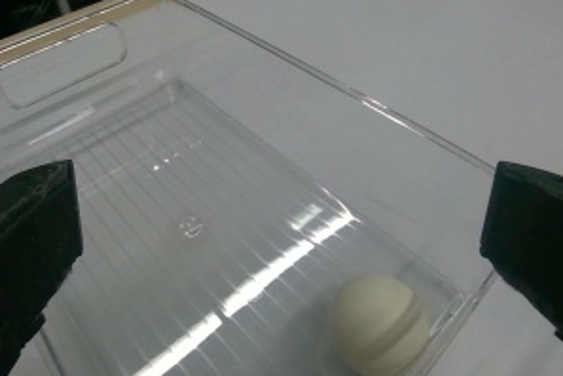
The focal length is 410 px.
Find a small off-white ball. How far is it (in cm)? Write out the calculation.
Pixel: (376, 316)
Edge pixels: (328, 325), (427, 325)
Span in the image = 427 - 328 = 99 px
True span: about 3.8 cm
Depth = focal length * true span / span in the image = 410 * 3.8 / 99 = 15.7 cm
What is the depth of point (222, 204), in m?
0.244
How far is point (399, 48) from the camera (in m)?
0.350
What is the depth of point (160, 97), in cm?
32.0
